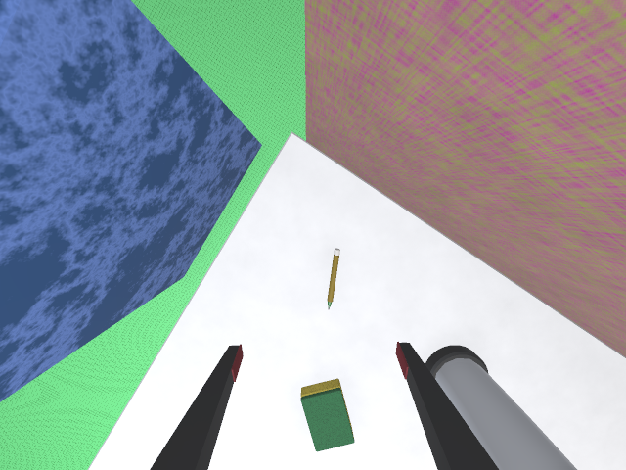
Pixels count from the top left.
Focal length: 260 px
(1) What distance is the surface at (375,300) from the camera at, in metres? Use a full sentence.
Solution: The surface at (375,300) lies at roughly 0.379 m from the camera.
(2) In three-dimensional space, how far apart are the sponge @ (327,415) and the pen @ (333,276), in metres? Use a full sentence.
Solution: Measured point to point, the sponge @ (327,415) and the pen @ (333,276) are 0.204 m apart.
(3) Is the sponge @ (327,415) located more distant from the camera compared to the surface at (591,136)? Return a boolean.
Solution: true
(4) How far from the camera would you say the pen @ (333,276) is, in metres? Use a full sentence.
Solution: Judging by eye, the pen @ (333,276) is 0.364 m from the camera.
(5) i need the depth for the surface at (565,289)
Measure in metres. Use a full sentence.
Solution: Seen from the camera, the surface at (565,289) lies at a depth of 0.459 m.
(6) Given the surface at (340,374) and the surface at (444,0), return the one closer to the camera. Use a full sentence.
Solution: From the camera's viewpoint, the closer of the surface at (340,374) and the surface at (444,0) is the surface at (444,0).
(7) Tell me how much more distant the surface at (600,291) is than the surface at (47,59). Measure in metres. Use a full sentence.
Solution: The extra depth of the surface at (600,291) over the surface at (47,59) is 0.129 m.
